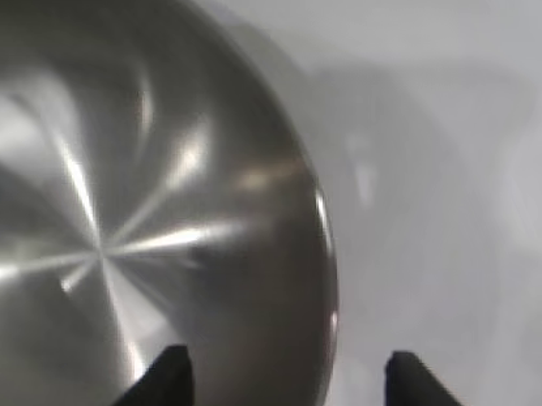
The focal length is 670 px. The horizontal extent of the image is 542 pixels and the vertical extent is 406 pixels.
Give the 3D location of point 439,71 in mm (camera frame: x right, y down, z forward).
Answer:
(72, -57, 288)

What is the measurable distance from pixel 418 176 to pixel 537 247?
0.06 metres

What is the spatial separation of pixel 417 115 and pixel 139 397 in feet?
0.72

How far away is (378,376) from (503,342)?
5.7 centimetres

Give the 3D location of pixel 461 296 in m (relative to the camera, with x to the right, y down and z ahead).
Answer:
(0.083, 0.041, 0.289)

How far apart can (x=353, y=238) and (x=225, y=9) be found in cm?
11.8

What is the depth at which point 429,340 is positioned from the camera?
0.29 metres

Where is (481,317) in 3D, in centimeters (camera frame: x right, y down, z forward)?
(9.2, 5.0, 28.8)

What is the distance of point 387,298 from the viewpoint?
0.30 meters

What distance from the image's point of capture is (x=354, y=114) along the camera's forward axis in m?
0.30

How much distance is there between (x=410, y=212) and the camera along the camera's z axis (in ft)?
0.96

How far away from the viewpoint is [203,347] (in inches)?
11.69

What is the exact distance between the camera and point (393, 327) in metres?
0.30

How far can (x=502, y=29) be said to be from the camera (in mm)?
282

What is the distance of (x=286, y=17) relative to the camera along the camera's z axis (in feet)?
0.99

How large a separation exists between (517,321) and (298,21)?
16.3 cm

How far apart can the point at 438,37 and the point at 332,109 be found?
54 millimetres

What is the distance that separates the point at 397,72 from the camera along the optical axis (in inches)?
11.47
